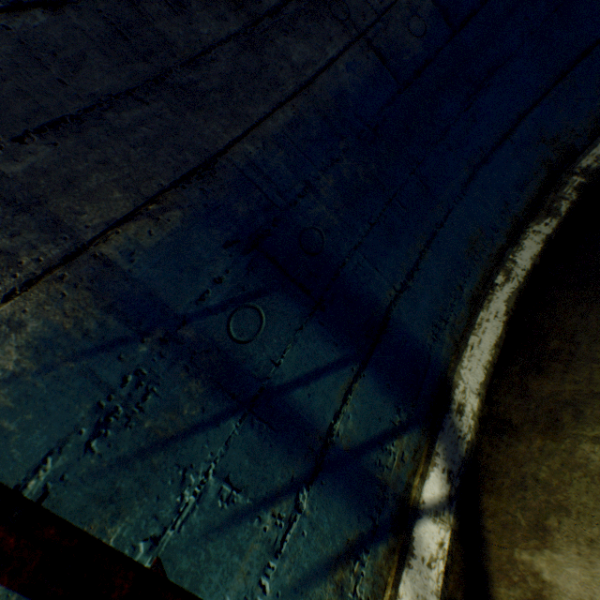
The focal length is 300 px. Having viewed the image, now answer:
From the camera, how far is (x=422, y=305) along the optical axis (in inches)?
58.9

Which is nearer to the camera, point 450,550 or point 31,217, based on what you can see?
point 31,217

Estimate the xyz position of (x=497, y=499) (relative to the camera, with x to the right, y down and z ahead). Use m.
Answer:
(0.72, 0.73, 1.10)

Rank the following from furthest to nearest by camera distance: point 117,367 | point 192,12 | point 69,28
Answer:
point 192,12 > point 69,28 > point 117,367

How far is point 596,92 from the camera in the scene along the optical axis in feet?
6.10

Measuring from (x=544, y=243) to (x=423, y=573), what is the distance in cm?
182

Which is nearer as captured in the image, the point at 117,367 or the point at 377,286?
the point at 117,367

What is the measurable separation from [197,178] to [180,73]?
1.48 feet

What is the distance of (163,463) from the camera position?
0.79 m

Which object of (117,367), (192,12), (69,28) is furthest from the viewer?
(192,12)

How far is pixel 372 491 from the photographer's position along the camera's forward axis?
1097 mm

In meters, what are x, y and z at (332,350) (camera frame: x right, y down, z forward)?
(0.13, 0.20, 1.18)

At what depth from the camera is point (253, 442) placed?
0.93 m

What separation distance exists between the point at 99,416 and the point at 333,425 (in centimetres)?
73

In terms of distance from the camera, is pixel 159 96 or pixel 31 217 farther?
pixel 159 96

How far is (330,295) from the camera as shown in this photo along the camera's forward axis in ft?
4.10

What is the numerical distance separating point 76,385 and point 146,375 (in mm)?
158

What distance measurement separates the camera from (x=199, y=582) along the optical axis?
29.8 inches

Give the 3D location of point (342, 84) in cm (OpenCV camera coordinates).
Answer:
(21, -108, 150)

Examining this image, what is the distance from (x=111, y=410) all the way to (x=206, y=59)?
1348mm

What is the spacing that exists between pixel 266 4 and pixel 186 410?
1776 mm

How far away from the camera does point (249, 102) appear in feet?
4.19

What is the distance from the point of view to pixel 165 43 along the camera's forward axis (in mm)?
1158
